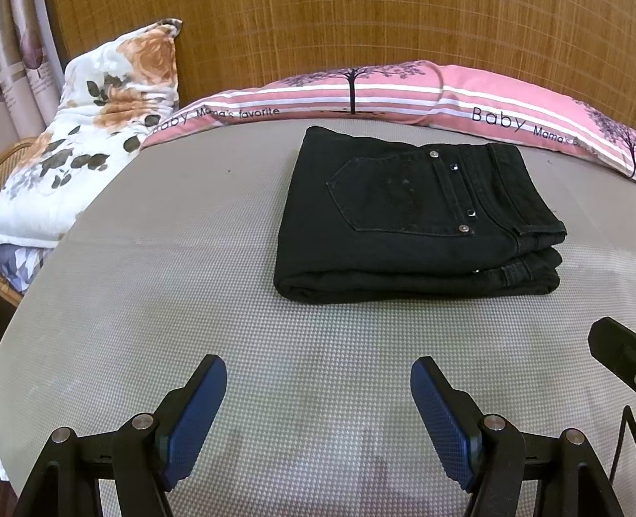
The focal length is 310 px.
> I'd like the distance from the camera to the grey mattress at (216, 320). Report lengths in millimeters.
233 mm.
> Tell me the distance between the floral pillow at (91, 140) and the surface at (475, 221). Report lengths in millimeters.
719 mm.
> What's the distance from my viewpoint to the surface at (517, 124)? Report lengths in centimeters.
39.1 cm.
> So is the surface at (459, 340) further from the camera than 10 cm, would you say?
Yes.
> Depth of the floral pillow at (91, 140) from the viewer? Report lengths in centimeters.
50.6 cm.
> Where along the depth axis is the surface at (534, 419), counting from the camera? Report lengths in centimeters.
15.2 cm.
